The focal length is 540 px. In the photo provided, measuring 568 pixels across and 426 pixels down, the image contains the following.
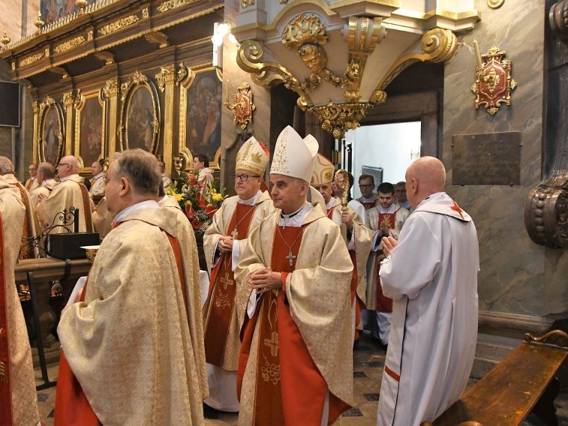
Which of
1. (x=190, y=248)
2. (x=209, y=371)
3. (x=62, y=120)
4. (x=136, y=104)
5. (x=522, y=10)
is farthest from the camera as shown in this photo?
(x=62, y=120)

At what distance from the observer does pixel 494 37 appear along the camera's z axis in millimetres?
5194

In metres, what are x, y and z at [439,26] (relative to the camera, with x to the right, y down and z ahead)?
(1.51, -1.82, 5.34)

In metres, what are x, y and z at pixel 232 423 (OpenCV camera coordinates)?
(-0.38, 1.54, 3.95)

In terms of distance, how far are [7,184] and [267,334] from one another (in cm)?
200

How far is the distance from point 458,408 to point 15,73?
1411 centimetres

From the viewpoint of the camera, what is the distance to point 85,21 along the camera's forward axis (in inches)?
426

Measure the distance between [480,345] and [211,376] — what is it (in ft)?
8.43

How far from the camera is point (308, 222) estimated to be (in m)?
3.31

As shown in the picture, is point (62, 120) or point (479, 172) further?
point (62, 120)

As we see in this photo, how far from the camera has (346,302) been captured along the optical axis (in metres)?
3.19

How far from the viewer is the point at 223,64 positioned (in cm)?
715

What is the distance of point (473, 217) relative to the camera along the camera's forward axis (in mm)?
5307

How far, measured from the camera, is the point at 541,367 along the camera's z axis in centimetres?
360

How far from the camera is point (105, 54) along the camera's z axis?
10.8 metres

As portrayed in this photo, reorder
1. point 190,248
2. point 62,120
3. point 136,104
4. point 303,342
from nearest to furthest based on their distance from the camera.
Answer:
point 190,248
point 303,342
point 136,104
point 62,120

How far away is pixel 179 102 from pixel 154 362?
7.91 meters

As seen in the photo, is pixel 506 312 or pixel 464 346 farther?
pixel 506 312

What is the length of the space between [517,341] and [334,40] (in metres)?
3.38

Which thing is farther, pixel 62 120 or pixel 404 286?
pixel 62 120

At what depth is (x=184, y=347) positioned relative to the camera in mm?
2458

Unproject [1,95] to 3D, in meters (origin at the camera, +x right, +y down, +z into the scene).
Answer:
(-3.05, -1.26, 5.77)

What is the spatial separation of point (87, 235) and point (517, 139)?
4096mm
